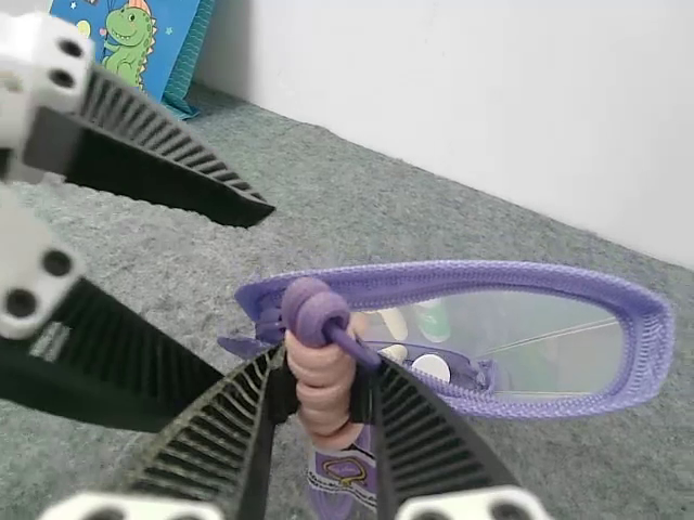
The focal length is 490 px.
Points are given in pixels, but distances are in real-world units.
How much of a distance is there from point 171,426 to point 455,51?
466mm

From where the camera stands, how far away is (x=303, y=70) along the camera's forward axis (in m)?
0.561

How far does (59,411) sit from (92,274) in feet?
1.001

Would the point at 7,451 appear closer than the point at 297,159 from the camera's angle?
Yes

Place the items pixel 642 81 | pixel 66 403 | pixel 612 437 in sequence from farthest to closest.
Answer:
pixel 642 81 > pixel 612 437 > pixel 66 403

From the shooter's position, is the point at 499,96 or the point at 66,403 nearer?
the point at 66,403

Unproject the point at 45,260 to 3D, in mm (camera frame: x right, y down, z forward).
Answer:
(-60, 0, 95)

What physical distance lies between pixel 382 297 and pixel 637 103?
1.316 feet

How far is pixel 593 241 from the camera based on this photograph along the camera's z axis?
489 millimetres

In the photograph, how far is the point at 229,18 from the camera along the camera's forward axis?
0.570 m

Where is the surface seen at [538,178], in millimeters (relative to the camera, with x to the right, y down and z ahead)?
(184, -84, 500)

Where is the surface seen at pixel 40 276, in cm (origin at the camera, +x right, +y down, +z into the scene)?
(-6.0, 0.3, 9.3)

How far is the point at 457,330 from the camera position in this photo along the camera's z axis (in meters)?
0.351

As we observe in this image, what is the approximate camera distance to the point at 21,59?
98 mm

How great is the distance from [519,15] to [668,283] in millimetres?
278

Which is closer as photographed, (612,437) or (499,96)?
(612,437)

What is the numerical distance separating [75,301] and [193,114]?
1.713ft

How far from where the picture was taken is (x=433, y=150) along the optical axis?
1.764ft

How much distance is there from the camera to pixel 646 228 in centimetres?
47.5

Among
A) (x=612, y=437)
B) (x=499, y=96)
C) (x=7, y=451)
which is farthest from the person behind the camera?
(x=499, y=96)

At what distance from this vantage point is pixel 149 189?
136 mm

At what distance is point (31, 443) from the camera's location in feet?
0.883

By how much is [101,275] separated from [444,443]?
0.351 metres
